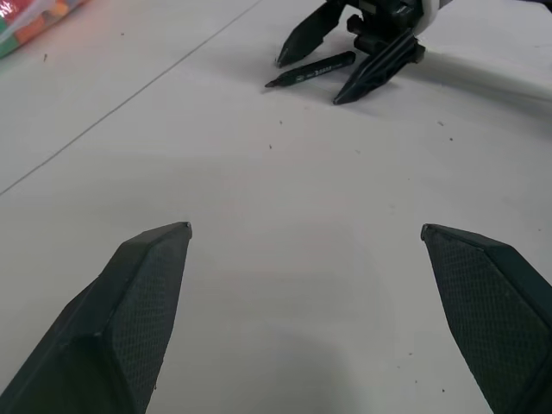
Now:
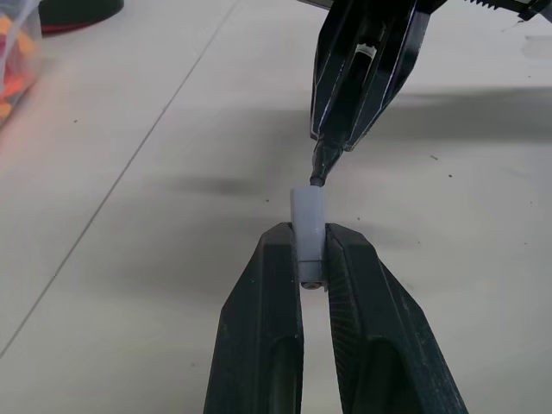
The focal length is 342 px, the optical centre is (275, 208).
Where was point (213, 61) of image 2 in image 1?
[257, 19]
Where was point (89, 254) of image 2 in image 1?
[113, 131]
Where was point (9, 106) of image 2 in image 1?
[66, 8]
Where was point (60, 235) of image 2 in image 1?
[90, 113]
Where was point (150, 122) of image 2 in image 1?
[189, 50]
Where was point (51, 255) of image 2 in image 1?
[79, 125]
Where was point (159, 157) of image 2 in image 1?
[192, 77]
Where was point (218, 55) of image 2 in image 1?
[263, 15]
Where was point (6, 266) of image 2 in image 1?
[38, 124]
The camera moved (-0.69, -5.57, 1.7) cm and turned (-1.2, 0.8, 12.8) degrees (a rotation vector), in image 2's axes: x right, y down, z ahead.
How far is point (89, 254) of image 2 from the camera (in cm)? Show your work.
Same point in image 1: (113, 131)
Lens distortion: small
Without the rotation = (113, 131) rotated by (1.2, -0.8, -12.8) degrees = (92, 162)
Parallax in y = 162 − 254 = -92 px
Pixels from centre = 162 − 208 = -46 px
Depth = (focal length × move down − pixels from centre × move ahead) ÷ parallax = (342 × (-5.57) − (-46) × 1.7) ÷ (-92) = (-1904.94 − (-78.2)) ÷ (-92) = -1826.74 ÷ (-92) = 19.9 cm
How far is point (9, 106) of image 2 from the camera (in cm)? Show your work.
Same point in image 1: (66, 8)
Lens distortion: small
Without the rotation = (66, 8) rotated by (1.2, -0.8, -12.8) degrees = (16, 50)
Parallax in y = 50 − 106 = -56 px
Pixels from centre = 50 − 208 = -158 px
Depth = (focal length × move down − pixels from centre × move ahead) ÷ parallax = (342 × (-5.57) − (-158) × 1.7) ÷ (-56) = (-1904.94 − (-268.6)) ÷ (-56) = -1636.34 ÷ (-56) = 29.2 cm
